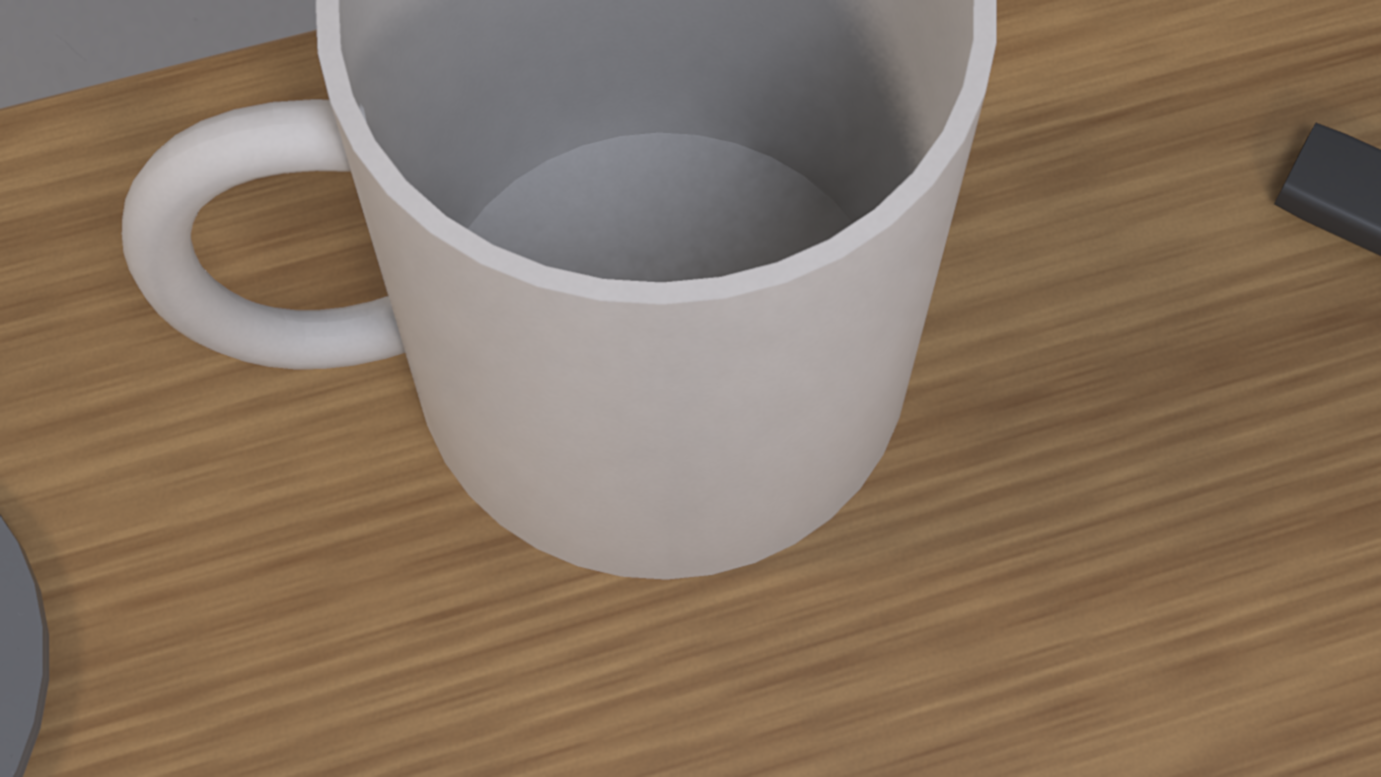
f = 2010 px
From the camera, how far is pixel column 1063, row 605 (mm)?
349 millimeters
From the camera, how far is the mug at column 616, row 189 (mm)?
377 millimeters
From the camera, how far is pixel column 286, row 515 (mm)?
355 millimeters
